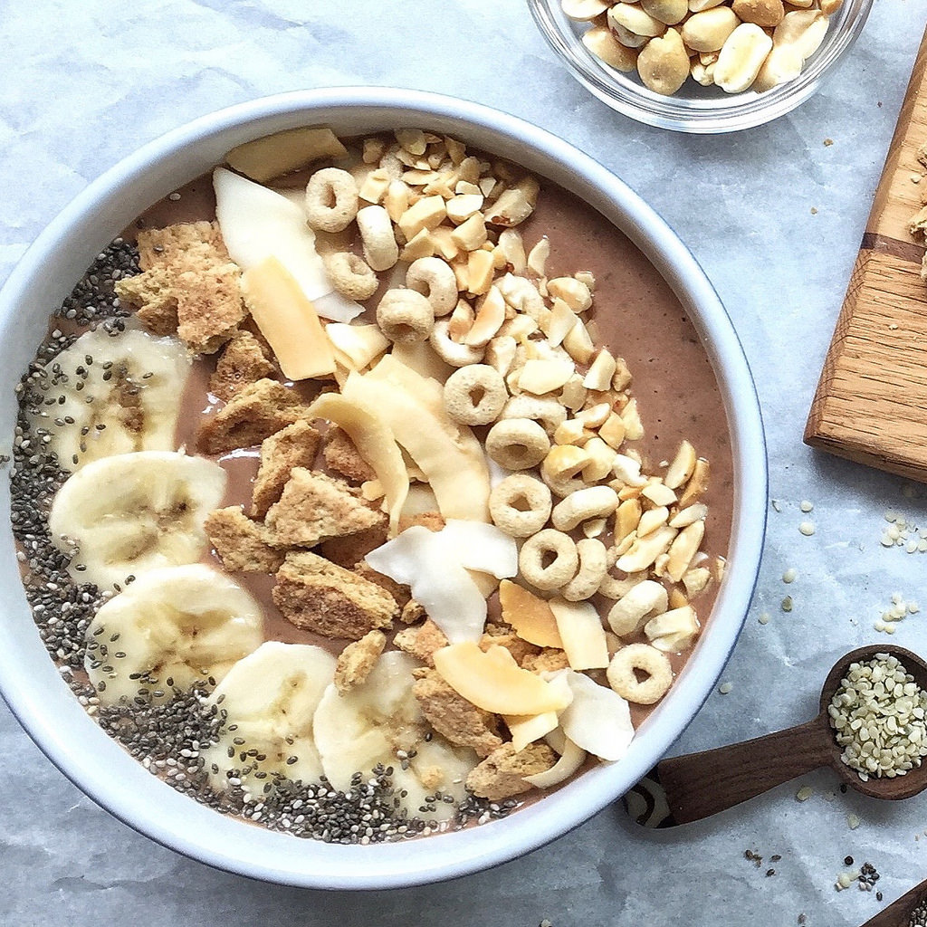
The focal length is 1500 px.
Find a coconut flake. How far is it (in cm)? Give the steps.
Location: (434, 581)
Opposite edges: (393, 539), (482, 632)
Apparent size = √((482 − 393)² + (632 − 539)²) = 129 px
Physical size ≈ 2.5 cm
Depth = focal length × physical size / apparent size = 1500 × 2.5 / 129 = 29.1 cm
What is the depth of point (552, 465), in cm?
28.9
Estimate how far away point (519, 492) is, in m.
0.290
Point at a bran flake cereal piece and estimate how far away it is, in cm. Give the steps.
Location: (186, 285)
Opposite edges: (153, 230), (222, 344)
Apparent size = √((222 − 153)² + (344 − 230)²) = 133 px
Physical size ≈ 2.6 cm
Depth = focal length × physical size / apparent size = 1500 × 2.6 / 133 = 29.3 cm
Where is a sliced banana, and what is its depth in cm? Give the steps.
Location: (170, 634)
Opposite edges: (87, 667), (253, 599)
Apparent size = √((253 − 87)² + (667 − 599)²) = 179 px
Physical size ≈ 3.6 cm
Depth = focal length × physical size / apparent size = 1500 × 3.6 / 179 = 30.2 cm
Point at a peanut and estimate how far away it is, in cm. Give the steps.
Location: (741, 58)
Opposite edges: (724, 90), (759, 26)
Apparent size = √((759 − 724)² + (90 − 26)²) = 73 px
Physical size ≈ 1.5 cm
Depth = focal length × physical size / apparent size = 1500 × 1.5 / 73 = 30.8 cm
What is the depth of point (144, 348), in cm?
29.9
